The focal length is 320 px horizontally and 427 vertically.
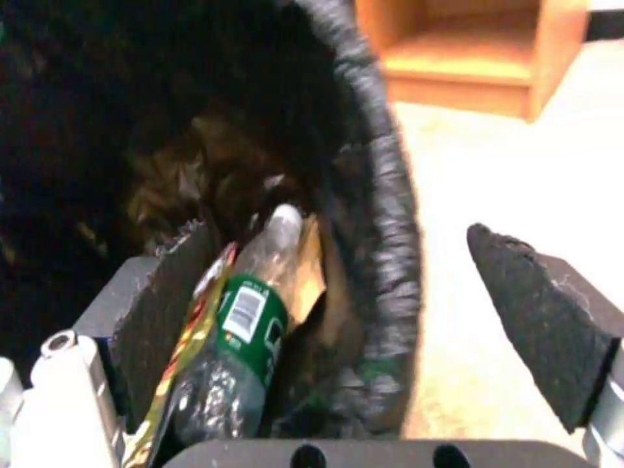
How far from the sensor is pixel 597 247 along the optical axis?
40.4 centimetres

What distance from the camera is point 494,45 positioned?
2.283ft

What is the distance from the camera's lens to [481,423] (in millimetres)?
317

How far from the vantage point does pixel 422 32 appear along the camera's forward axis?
879 millimetres

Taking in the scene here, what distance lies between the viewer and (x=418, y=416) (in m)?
0.337

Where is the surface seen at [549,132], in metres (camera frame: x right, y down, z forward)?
(0.427, -0.140, 0.570)

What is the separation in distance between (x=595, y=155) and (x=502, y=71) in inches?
7.77

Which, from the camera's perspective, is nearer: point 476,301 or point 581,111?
point 476,301

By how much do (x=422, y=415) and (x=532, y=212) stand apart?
0.297m

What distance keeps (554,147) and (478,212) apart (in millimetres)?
184

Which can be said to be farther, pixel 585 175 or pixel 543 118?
pixel 543 118

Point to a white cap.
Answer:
(287, 213)

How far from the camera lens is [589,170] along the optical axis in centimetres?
48.8

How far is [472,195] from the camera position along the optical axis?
1.713ft

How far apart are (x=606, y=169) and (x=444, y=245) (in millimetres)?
263

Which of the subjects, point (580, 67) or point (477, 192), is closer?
point (477, 192)

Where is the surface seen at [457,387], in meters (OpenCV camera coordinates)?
(0.157, 0.124, 0.344)

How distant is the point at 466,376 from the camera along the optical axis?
34.9 cm
